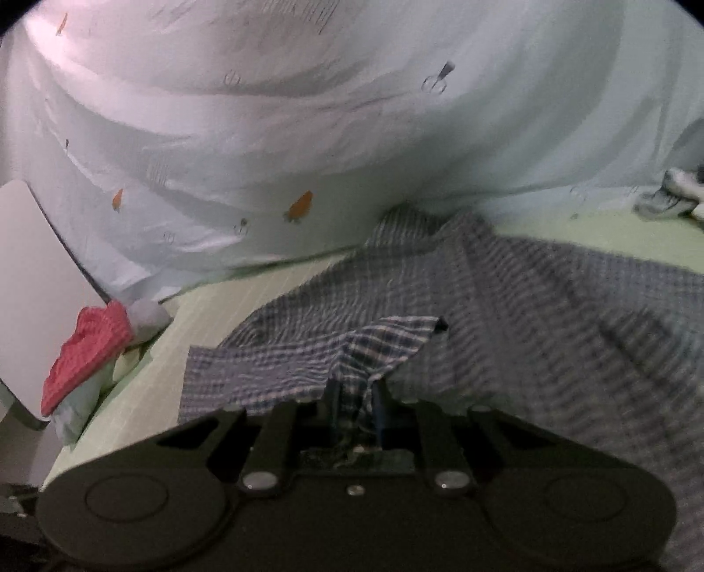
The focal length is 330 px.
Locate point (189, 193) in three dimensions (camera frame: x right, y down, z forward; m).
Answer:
(-0.306, -0.204, 0.506)

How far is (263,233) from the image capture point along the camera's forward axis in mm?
540

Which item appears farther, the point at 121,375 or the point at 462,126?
the point at 121,375

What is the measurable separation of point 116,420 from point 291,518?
0.546 meters

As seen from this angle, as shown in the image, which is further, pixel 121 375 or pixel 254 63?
pixel 121 375

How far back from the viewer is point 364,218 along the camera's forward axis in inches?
19.58

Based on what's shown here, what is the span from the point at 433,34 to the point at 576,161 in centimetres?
26.8

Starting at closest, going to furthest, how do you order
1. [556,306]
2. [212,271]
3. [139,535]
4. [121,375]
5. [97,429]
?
[139,535] → [556,306] → [97,429] → [121,375] → [212,271]

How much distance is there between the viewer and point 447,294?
1.123ft

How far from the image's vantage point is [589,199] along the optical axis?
1.300ft

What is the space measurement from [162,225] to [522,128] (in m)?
0.681

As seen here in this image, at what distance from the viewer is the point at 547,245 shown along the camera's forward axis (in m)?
0.336

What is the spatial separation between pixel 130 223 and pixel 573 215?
87.8 cm

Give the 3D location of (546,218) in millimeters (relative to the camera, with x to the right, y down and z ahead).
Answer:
(279, -132, 419)

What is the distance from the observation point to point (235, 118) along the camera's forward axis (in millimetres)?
410

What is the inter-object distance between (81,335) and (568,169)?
926 mm

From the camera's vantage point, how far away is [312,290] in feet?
1.492

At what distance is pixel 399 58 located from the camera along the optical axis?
0.323 meters

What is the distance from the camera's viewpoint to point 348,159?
16.43 inches

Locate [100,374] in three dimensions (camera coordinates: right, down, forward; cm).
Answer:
(-47.4, 12.2, 45.0)

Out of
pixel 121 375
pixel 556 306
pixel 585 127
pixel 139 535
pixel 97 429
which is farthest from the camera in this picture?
pixel 121 375

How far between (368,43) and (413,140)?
0.148m

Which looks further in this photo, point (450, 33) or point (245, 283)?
point (245, 283)
